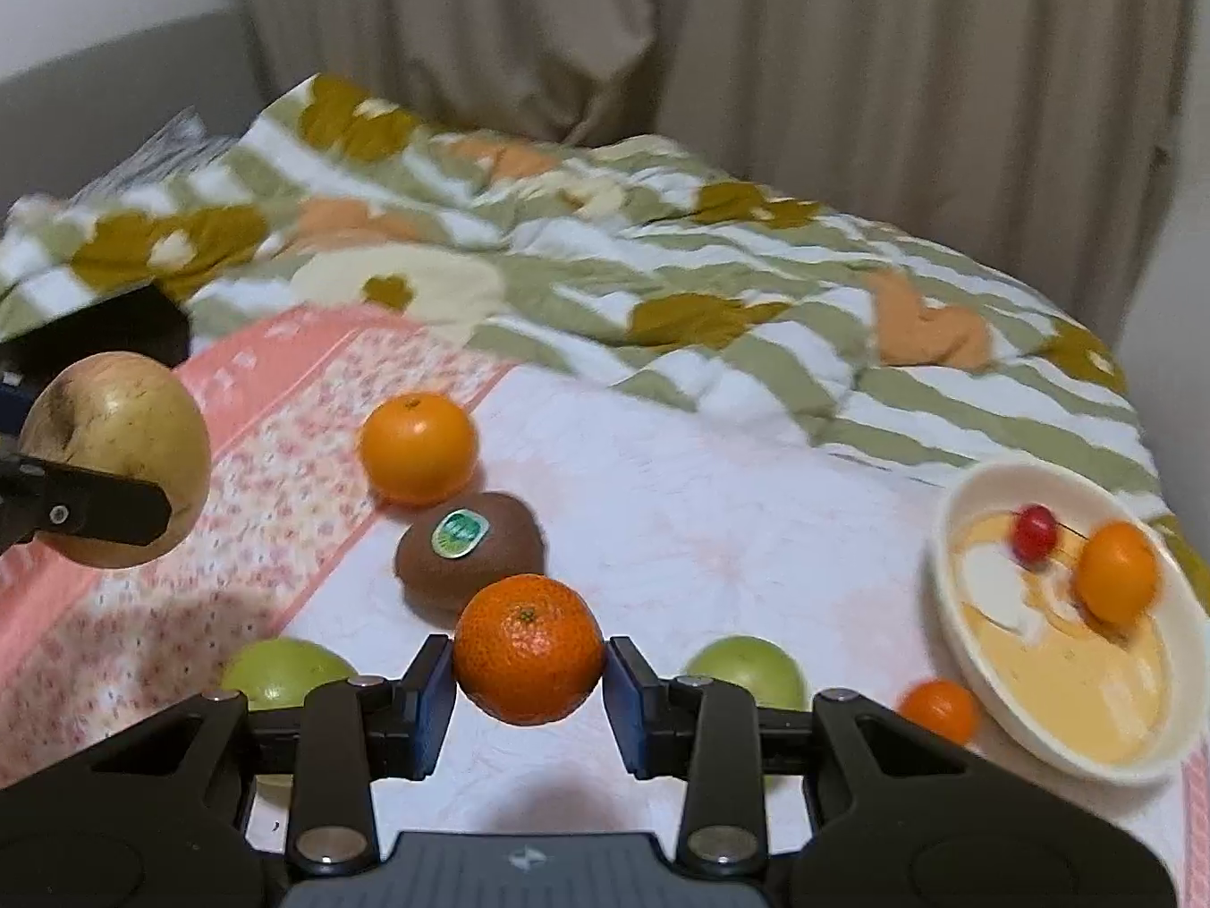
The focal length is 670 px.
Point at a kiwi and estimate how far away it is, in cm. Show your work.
Pixel: (512, 546)
Edges: (400, 580), (535, 519)
Size in pixels = √((535 − 400)² + (580 − 519)²) = 148 px
Physical size ≈ 6.1 cm
Distance from the camera = focal length × physical size ÷ size in pixels = 670 × 6.1 ÷ 148 = 27.6 cm
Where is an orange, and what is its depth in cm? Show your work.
Pixel: (527, 635)
Edges: (528, 574), (528, 725)
Size in pixels = 725 − 574 = 151 px
Physical size ≈ 3.2 cm
Distance from the camera = focal length × physical size ÷ size in pixels = 670 × 3.2 ÷ 151 = 14.2 cm
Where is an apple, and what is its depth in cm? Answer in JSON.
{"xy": [274, 671], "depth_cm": 20.7}
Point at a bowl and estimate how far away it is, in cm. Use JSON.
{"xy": [999, 486], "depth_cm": 30.5}
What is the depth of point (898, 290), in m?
0.795
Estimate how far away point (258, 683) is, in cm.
20.5
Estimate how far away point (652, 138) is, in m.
1.225
